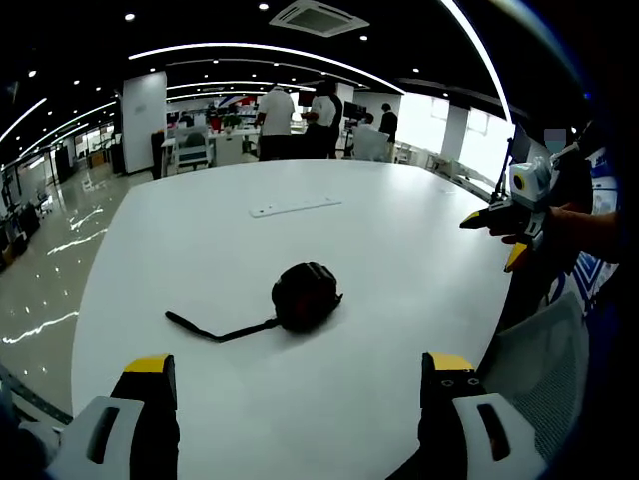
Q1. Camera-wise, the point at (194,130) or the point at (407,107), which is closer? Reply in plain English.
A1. Checking the point at (194,130) against the point at (407,107), the one with less depth is the point at (194,130).

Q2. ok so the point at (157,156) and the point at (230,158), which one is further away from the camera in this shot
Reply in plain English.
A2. Between the point at (157,156) and the point at (230,158), the greater distance from the camera belongs to the point at (157,156).

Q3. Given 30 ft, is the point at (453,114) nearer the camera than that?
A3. yep

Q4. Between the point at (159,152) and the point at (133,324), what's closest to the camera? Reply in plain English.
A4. Between the point at (159,152) and the point at (133,324), the lens is nearest to the point at (133,324).

